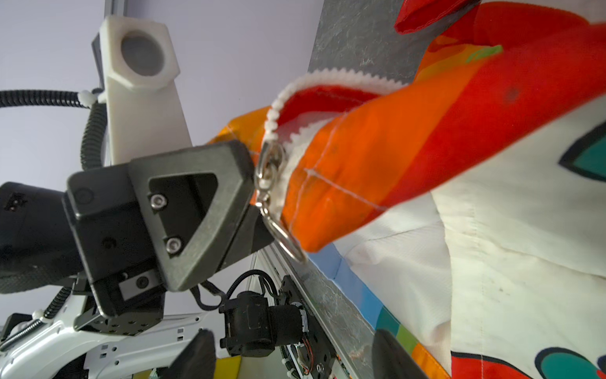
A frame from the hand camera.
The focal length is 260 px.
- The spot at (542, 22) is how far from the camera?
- 19.0 cm
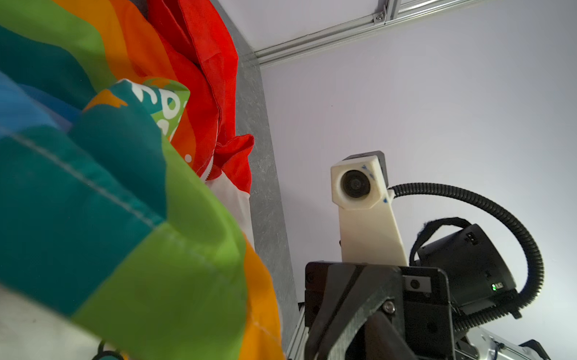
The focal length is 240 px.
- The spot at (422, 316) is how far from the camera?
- 13.6 cm
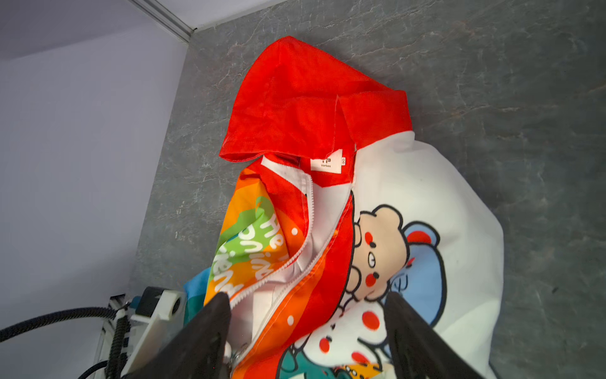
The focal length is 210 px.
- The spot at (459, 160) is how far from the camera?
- 22.1 cm
